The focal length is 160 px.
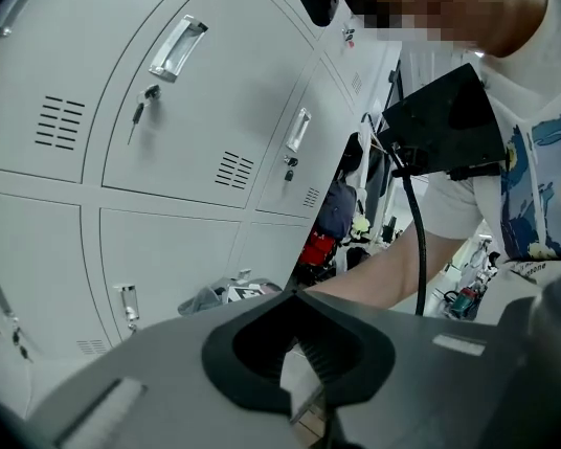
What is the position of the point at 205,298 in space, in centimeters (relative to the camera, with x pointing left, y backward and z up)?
(17.2, -33.0, -16.9)

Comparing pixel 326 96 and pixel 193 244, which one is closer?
pixel 193 244

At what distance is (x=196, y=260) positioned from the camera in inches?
12.25

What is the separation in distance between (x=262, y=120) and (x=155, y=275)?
362 mm

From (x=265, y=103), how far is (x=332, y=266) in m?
1.597

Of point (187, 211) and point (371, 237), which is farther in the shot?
point (371, 237)

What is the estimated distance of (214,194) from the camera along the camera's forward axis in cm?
27.9

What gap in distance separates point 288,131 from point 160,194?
11.11 inches

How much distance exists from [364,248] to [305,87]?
1672mm

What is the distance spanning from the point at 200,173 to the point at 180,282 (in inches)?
9.06

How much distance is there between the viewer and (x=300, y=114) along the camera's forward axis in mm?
320

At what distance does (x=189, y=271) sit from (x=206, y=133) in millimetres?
270

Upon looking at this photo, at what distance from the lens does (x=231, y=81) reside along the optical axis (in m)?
0.199

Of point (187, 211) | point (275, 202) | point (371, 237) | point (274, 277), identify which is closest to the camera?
point (187, 211)

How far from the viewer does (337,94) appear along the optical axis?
0.362 meters

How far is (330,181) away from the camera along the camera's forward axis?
534mm

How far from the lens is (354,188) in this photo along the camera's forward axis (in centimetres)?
94.3

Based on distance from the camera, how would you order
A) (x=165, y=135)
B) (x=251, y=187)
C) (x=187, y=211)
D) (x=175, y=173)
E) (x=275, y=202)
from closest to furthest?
1. (x=165, y=135)
2. (x=175, y=173)
3. (x=187, y=211)
4. (x=251, y=187)
5. (x=275, y=202)

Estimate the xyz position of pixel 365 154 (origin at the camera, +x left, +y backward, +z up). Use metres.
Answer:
(-0.549, -0.882, 0.456)

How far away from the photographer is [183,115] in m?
0.186

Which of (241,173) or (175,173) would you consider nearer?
(175,173)

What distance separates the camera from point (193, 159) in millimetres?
227

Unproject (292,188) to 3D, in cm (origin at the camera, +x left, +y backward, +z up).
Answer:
(-3.2, -41.9, 9.7)
